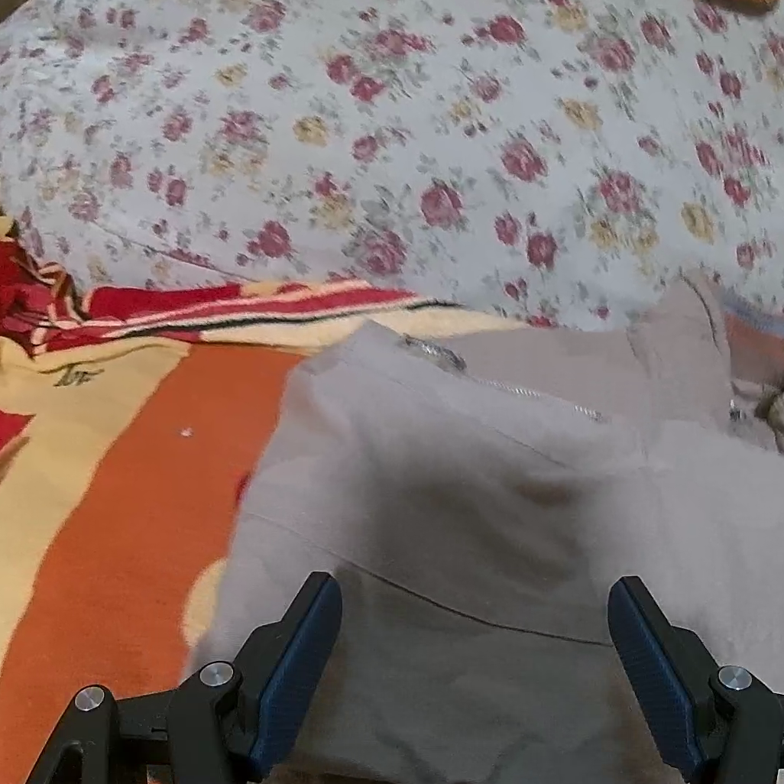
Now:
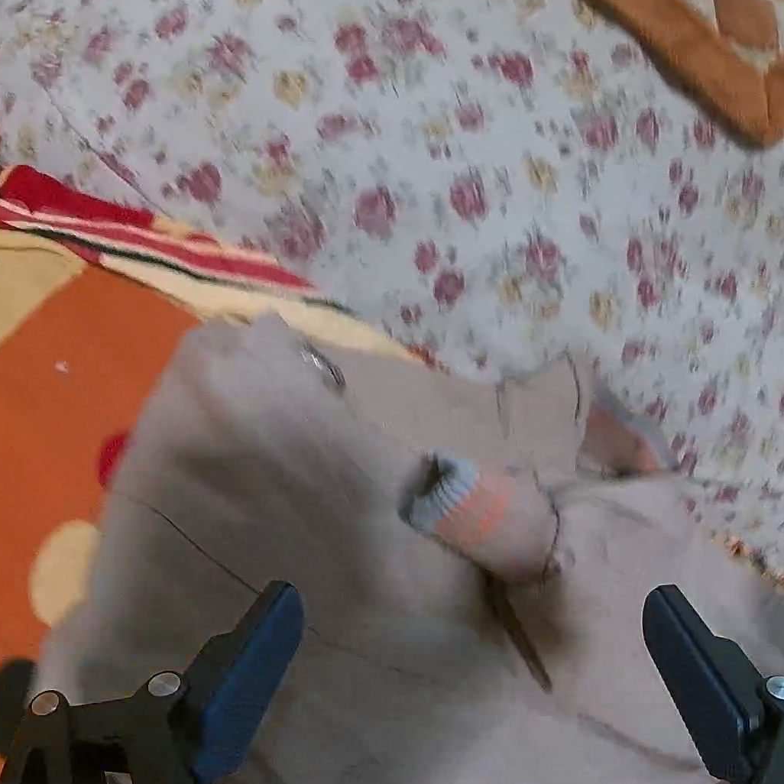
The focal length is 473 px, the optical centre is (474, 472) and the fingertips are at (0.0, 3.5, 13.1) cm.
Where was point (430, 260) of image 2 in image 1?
[513, 231]
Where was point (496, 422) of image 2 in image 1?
[635, 363]
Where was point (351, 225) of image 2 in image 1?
[425, 226]
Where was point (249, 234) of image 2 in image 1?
[334, 268]
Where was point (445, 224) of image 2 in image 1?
[512, 192]
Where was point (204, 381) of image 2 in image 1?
[315, 397]
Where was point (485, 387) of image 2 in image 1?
[615, 333]
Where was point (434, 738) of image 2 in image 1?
[605, 710]
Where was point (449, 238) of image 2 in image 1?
[522, 204]
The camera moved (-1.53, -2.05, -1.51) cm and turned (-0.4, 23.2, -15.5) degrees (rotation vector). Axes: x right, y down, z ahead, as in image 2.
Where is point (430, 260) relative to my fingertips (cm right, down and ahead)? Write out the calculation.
Match in image 1: (513, 231)
Lens distortion: too large to triangulate
Depth ≈ 27.1 cm
Right of the camera ≈ -2.7 cm
Down from the camera ≈ -13.1 cm
From the fingertips = (right, down, depth) − fingertips = (-2.7, -13.1, 27.1) − (0.0, 3.5, 13.1) = (-2.7, -16.6, 14.0) cm
If I closed now, would that point be between the fingertips? no
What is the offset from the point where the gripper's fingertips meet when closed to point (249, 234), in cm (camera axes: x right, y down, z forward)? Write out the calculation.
Match in image 1: (334, 268)
Lens distortion: too large to triangulate
Depth ≈ 23.6 cm
Right of the camera ≈ -13.6 cm
Down from the camera ≈ -14.4 cm
From the fingertips = (right, down, depth) − fingertips = (-13.6, -14.4, 23.6) − (0.0, 3.5, 13.1) = (-13.6, -17.9, 10.5) cm
If I closed now, would that point be between the fingertips? no
